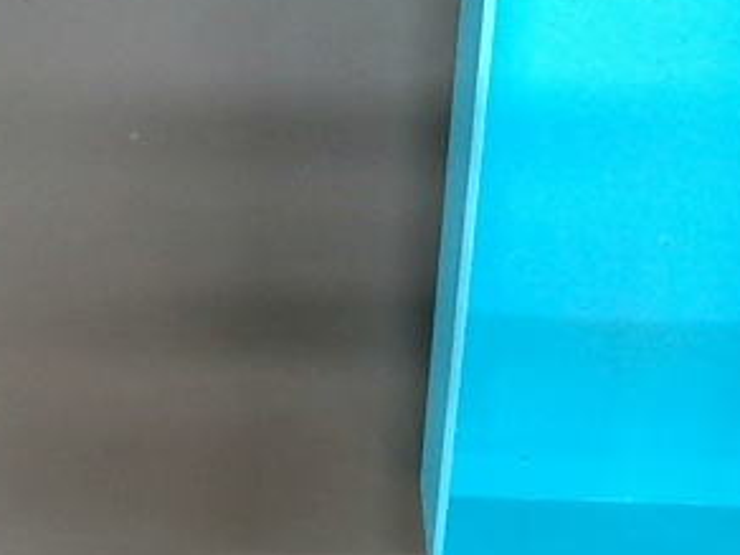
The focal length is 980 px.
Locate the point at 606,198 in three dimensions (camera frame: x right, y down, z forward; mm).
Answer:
(114, -39, 507)

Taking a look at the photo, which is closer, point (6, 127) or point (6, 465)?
point (6, 127)

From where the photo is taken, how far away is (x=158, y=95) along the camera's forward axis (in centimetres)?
47.2

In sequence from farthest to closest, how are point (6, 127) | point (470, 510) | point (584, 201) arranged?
point (470, 510)
point (584, 201)
point (6, 127)

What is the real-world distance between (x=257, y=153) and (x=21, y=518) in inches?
10.01

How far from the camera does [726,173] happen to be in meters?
0.508

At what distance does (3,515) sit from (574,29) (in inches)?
15.84

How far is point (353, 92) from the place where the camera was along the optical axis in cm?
48.0

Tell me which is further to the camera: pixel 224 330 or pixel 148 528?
pixel 148 528

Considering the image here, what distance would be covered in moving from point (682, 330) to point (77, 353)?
31.7cm

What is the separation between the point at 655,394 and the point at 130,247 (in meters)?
0.286

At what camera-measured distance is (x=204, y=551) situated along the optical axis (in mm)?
560

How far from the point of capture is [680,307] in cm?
52.9

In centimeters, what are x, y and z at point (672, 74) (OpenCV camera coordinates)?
(14.1, -9.6, 48.9)

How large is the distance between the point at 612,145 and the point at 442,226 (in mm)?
90

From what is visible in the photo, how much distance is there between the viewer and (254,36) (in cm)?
46.8

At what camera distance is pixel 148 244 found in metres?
0.497

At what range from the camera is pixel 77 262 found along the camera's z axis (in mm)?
497

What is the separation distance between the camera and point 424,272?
51.4 centimetres

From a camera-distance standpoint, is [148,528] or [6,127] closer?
[6,127]

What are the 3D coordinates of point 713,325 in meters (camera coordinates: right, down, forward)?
(0.173, 0.025, 0.534)

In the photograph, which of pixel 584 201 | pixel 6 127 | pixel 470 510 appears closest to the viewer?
pixel 6 127

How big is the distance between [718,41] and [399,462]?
26.5 centimetres
